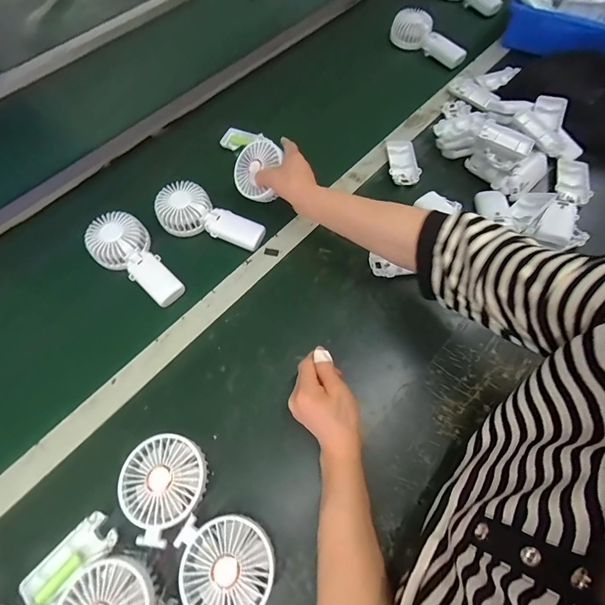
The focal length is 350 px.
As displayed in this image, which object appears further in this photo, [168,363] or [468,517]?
[168,363]

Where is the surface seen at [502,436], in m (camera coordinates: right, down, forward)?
(0.174, 0.117, 0.303)

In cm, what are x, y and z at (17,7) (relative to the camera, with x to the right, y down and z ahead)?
(-78.1, -80.9, 95.5)

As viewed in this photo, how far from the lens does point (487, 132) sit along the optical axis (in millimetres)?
548

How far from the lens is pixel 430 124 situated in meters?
0.645

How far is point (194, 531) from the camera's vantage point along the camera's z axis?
0.352 m

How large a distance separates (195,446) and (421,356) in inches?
11.61

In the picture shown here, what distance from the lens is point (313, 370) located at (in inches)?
15.42

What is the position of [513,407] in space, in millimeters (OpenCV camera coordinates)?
(182, 90, 301)

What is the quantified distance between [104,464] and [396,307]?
1.363 feet

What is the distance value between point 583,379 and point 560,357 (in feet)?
0.068

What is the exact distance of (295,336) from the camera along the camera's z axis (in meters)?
0.478

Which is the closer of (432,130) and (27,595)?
(27,595)

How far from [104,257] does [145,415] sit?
252mm

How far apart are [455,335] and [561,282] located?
204 mm

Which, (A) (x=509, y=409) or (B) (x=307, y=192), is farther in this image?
(B) (x=307, y=192)

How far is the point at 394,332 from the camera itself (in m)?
0.469

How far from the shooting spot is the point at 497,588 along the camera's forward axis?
0.212 meters

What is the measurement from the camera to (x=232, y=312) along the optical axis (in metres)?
0.490

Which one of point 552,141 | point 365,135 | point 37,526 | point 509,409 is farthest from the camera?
point 365,135

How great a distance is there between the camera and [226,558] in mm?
331

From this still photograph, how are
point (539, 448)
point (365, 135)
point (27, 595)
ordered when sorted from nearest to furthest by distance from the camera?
1. point (539, 448)
2. point (27, 595)
3. point (365, 135)

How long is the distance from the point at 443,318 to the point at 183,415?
0.363 meters
